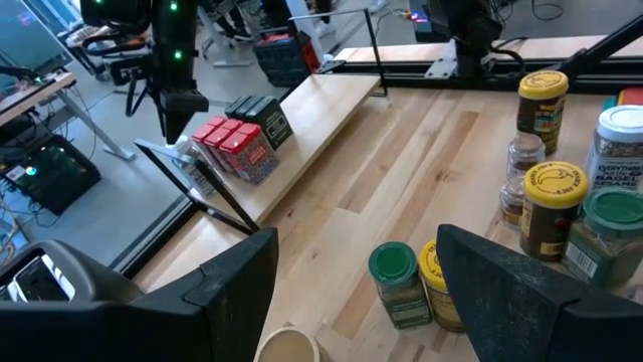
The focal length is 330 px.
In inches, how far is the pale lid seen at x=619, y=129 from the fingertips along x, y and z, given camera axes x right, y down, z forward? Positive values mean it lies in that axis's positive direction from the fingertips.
(10.8, -2.8, 7.9)
